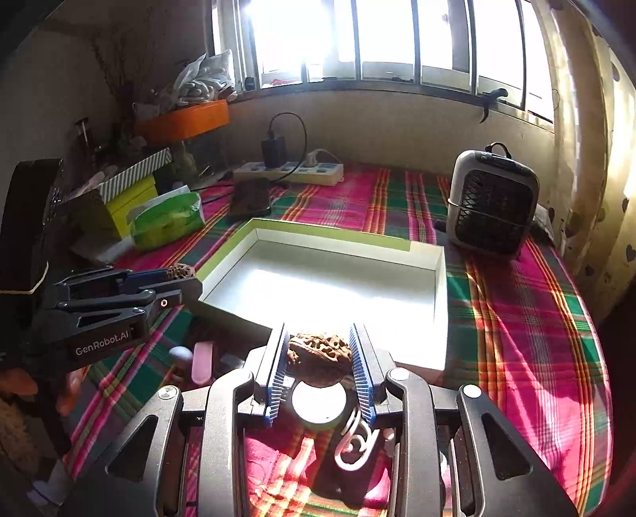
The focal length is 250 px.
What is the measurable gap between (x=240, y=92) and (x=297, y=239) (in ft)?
1.82

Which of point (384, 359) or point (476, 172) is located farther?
point (476, 172)

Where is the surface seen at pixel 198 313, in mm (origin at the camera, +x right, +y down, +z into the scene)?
(-121, 48, 229)

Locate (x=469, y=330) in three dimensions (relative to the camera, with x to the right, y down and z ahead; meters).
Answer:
(0.148, 0.062, 0.198)

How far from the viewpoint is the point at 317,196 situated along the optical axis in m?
0.43

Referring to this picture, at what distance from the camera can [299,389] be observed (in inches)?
5.82

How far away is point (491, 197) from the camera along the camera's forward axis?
0.23 m

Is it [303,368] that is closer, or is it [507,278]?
[303,368]

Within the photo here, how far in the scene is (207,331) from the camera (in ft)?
0.73

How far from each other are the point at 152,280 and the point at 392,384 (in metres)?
0.18

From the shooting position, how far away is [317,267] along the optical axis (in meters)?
0.28

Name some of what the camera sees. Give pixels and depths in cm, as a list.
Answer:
- white spool (318, 402): 14.0 cm

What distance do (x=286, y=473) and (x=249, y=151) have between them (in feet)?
2.41

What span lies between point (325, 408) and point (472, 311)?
0.592 feet

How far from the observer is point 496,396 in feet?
0.47

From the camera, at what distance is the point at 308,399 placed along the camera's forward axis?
142mm

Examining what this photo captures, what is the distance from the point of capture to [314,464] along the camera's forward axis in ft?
0.42

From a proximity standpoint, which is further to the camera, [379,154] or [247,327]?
[379,154]
